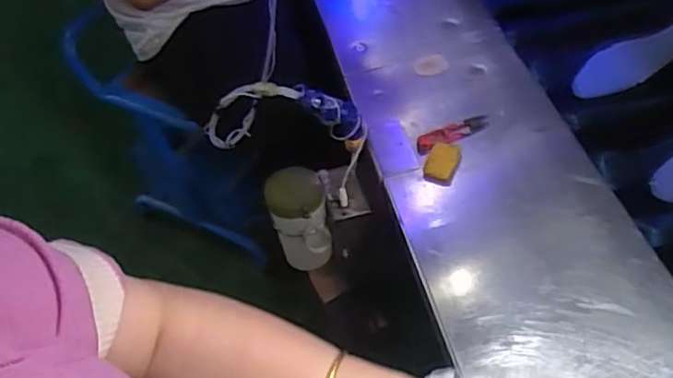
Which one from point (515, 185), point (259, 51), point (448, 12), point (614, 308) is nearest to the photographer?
point (614, 308)

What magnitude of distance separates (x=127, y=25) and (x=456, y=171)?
71.5 centimetres

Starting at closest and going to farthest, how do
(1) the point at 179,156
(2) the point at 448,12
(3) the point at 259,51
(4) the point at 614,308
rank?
(4) the point at 614,308, (2) the point at 448,12, (3) the point at 259,51, (1) the point at 179,156

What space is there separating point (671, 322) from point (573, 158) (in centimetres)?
22.1

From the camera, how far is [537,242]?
666mm

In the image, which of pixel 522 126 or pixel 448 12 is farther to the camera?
pixel 448 12

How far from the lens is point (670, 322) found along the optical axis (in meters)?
0.584

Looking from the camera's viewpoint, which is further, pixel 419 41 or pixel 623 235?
pixel 419 41

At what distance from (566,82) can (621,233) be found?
11.88 inches

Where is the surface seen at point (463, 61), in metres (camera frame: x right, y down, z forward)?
(0.178, -0.179, 0.861)

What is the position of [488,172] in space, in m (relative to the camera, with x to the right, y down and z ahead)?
(0.182, -0.019, 0.734)

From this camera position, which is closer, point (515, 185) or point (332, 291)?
point (515, 185)

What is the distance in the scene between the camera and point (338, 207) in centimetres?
78.7

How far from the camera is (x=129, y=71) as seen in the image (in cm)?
127.6

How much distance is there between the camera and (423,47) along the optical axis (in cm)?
89.2

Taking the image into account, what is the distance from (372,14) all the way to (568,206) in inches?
17.91

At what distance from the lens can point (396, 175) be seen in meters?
0.745

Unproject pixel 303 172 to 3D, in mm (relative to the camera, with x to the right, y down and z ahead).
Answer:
(-42, -21, 793)

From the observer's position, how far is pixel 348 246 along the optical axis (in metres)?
0.841

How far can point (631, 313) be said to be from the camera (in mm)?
594

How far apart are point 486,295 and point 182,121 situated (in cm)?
78.5

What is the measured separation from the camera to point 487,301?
620 millimetres

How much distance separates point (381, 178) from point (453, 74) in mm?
209
